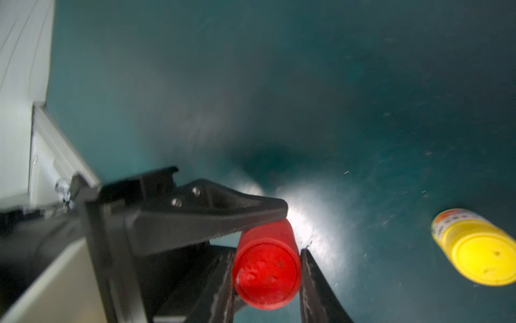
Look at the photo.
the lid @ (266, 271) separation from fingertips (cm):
1.5
